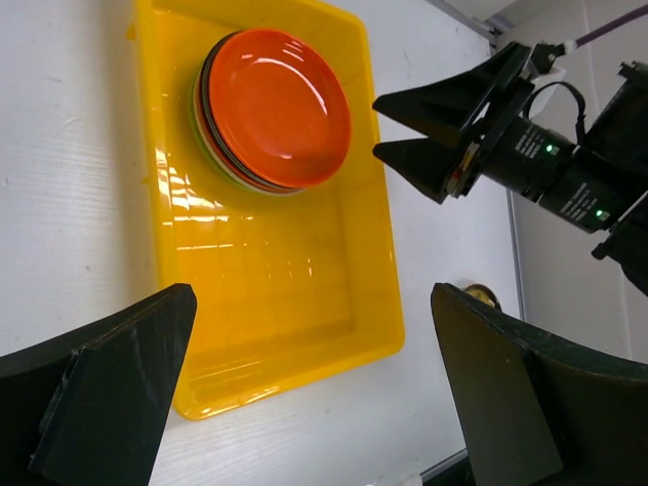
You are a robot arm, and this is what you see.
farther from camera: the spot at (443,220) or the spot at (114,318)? spot at (443,220)
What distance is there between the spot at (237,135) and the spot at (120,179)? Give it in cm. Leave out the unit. 10.2
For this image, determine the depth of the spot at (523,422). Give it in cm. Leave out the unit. 7.9
